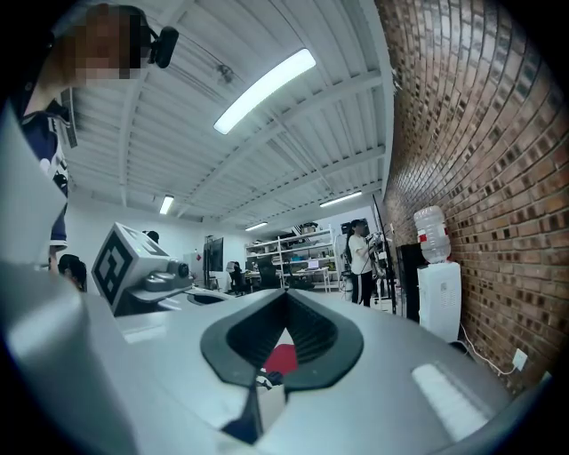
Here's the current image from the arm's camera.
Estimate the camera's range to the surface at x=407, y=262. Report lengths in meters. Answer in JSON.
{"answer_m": 1.188}
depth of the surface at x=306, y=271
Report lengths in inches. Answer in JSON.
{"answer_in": 147.6}
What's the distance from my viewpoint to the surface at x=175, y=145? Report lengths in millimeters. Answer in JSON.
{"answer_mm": 1613}
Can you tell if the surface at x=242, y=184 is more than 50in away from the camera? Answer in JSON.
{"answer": true}
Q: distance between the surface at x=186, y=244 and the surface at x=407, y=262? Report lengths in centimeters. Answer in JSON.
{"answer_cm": 538.9}
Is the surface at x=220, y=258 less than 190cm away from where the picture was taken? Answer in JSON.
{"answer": false}
